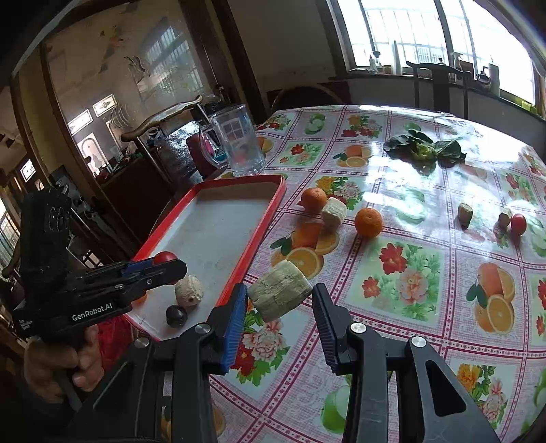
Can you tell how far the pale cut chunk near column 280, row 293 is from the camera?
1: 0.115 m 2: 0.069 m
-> 1
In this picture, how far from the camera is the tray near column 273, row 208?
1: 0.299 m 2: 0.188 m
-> 1
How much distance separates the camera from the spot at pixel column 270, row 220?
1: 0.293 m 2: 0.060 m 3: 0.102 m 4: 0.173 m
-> 1
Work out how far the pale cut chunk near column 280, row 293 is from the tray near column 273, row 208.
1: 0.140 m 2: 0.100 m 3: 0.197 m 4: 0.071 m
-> 3
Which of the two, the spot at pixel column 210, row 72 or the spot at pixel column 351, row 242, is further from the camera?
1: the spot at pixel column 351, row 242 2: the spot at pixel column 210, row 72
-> 2
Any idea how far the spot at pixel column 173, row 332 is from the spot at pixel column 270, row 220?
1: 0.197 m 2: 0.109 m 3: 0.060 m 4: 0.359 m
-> 1
